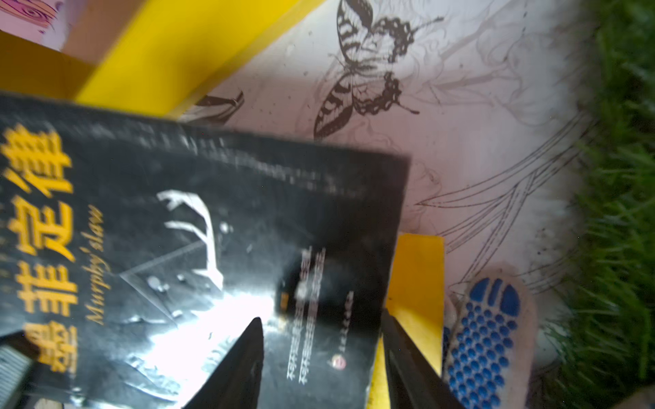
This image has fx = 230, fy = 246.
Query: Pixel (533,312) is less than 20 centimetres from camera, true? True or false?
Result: True
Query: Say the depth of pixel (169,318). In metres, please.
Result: 0.12 metres
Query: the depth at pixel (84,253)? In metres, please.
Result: 0.12 metres
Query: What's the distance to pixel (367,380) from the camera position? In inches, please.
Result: 4 inches
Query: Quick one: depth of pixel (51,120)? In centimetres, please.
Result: 11 centimetres
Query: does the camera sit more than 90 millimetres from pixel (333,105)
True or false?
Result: True
